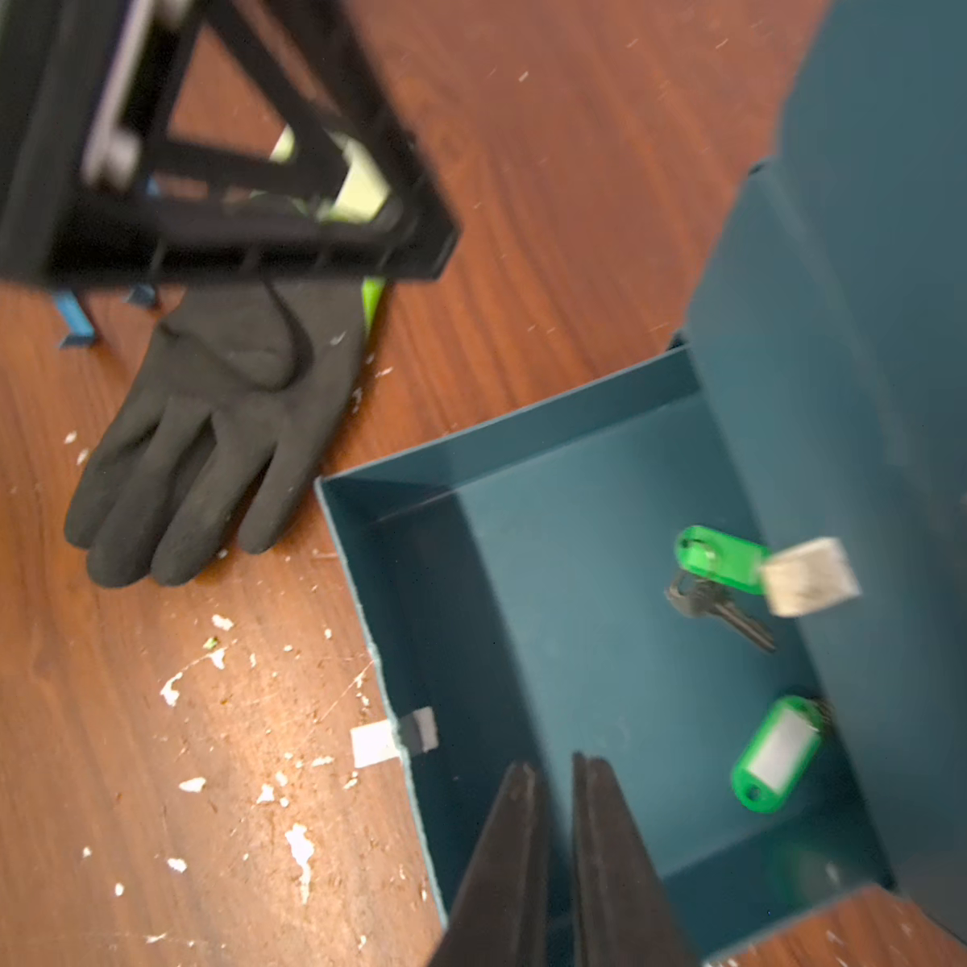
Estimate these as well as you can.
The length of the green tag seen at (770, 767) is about 52 mm.
